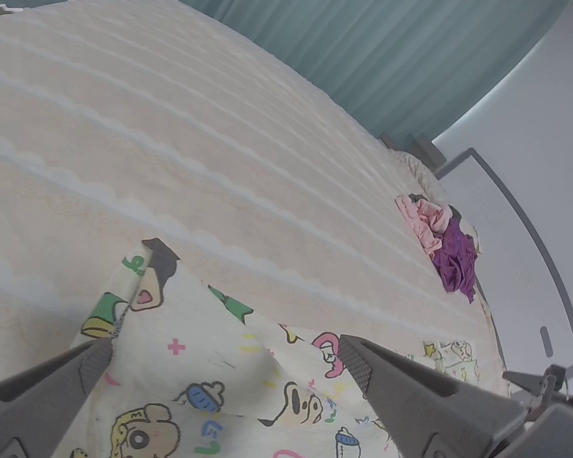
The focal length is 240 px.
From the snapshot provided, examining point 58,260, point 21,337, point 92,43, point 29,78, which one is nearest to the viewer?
point 21,337

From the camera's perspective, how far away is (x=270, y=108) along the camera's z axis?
438mm

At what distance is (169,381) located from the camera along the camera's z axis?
0.298ft

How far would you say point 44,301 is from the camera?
77 mm

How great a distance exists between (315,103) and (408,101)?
119.1cm

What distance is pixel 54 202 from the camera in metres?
0.10

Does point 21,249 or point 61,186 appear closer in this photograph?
point 21,249

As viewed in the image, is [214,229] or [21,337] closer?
[21,337]

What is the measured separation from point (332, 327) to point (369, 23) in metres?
1.60

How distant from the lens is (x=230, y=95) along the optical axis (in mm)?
357

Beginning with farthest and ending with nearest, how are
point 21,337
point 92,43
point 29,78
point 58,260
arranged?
point 92,43 > point 29,78 > point 58,260 > point 21,337

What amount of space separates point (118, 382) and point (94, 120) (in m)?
0.20

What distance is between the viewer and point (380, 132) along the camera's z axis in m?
1.74

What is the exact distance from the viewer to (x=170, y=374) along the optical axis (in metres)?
0.09

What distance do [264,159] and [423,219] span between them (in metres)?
0.64

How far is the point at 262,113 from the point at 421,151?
1778mm

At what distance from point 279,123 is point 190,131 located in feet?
0.74

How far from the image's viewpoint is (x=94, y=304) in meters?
0.10

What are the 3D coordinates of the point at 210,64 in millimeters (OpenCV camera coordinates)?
(-132, -322, 392)

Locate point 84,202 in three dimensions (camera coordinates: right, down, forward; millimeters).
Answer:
(-127, -17, 117)

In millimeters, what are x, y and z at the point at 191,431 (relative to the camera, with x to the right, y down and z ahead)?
(-38, 95, 84)

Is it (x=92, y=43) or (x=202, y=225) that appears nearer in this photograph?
(x=202, y=225)

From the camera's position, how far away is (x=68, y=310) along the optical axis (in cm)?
8.5
